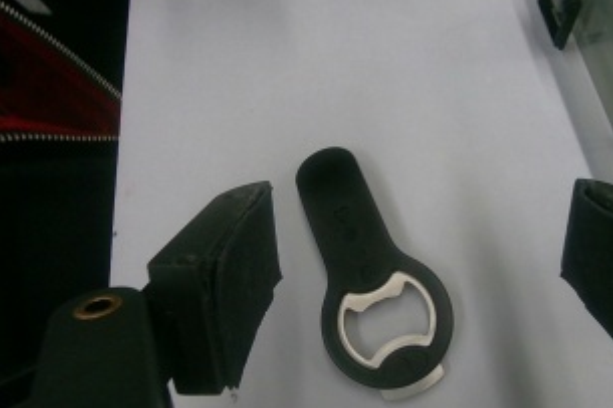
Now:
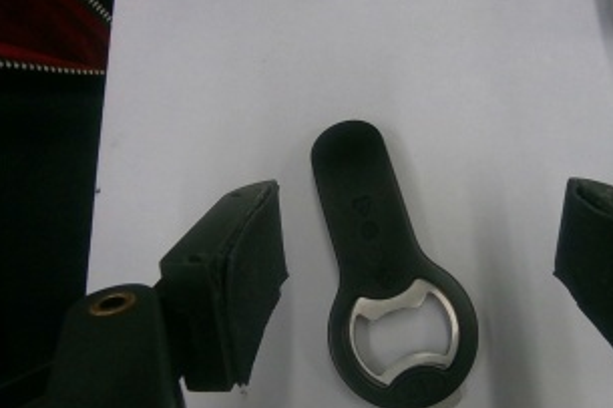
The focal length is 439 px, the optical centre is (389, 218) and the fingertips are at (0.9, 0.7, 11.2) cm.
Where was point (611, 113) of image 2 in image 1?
[548, 117]
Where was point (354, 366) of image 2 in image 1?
[347, 355]
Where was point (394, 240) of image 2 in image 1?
[372, 240]
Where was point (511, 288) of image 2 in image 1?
[482, 274]
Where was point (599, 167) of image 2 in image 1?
[544, 162]
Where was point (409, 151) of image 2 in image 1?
[379, 168]
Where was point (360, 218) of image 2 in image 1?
[341, 225]
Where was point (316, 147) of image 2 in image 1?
[300, 172]
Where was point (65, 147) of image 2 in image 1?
[85, 202]
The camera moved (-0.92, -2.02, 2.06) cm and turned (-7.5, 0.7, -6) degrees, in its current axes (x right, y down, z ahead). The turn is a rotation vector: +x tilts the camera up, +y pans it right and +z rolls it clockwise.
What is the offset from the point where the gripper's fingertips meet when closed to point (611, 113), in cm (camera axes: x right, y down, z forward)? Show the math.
Same point in image 1: (548, 117)
Lens distortion: small
Without the rotation = (548, 117) rotated by (7.5, -0.7, 6) degrees = (561, 73)
Disparity in x = 561 − 611 = -50 px
Pixels from centre = 561 − 389 = 172 px
Depth = (focal length × move right − pixels from centre × move ahead) / disparity = (439 × (-0.92) − 172 × 2.06) / (-50) = (-403.88 − 354.32) / (-50) = -758.2 / (-50) = 15.2 cm
Right of the camera = (x − centre x) × depth / focal length = (611 − 389) × 15.2 / 439 = 7.7 cm
Down from the camera = (y − centre y) × depth / focal length = (113 − 218) × 15.2 / 439 = -3.6 cm
From the fingertips = (right, down, depth) − fingertips = (7.7, -3.6, 15.2) − (0.9, 0.7, 11.2) = (6.8, -4.3, 4.0) cm
Would the fingertips close on that exact spot? no
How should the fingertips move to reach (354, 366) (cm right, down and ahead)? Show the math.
Same point in image 1: (347, 355)
Lens distortion: small
Without the rotation = (347, 355) rotated by (7.5, -0.7, 6) degrees = (332, 289)
Disparity in y = 289 − 366 = -77 px
Pixels from centre = 289 − 218 = 71 px
Depth = (focal length × move down − pixels from centre × move ahead) / disparity = (439 × (-2.02) − 71 × 2.06) / (-77) = (-886.78 − 146.26) / (-77) = -1033.04 / (-77) = 13.4 cm
Right of the camera = (x − centre x) × depth / focal length = (354 − 389) × 13.4 / 439 = -1.1 cm
Down from the camera = (y − centre y) × depth / focal length = (366 − 218) × 13.4 / 439 = 4.5 cm
From the fingertips = (right, down, depth) − fingertips = (-1.1, 4.5, 13.4) − (0.9, 0.7, 11.2) = (-2.0, 3.8, 2.2) cm
Would the fingertips close on that exact spot? no
